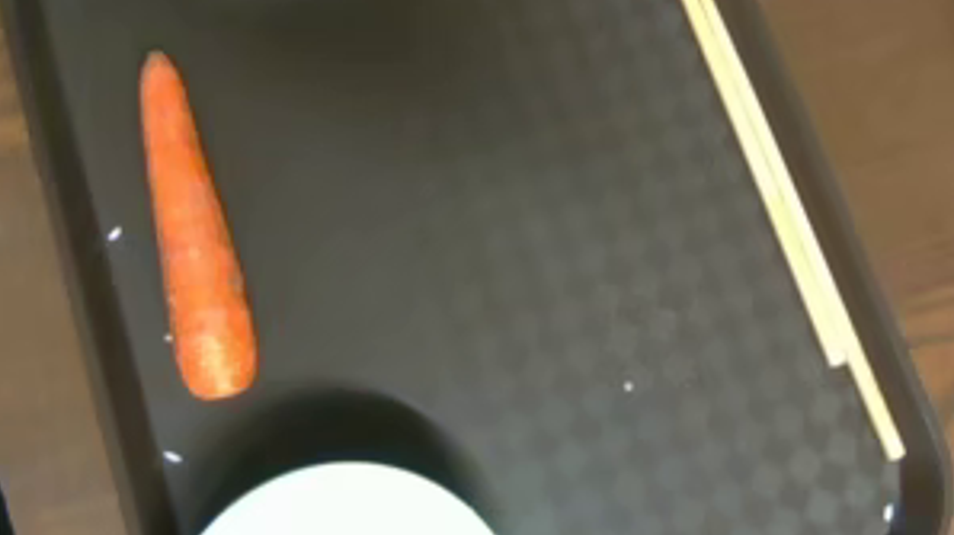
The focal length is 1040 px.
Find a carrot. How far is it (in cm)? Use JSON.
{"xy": [200, 267], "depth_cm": 37.6}
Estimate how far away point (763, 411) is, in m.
0.41
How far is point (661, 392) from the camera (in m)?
0.41
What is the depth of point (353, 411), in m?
0.39
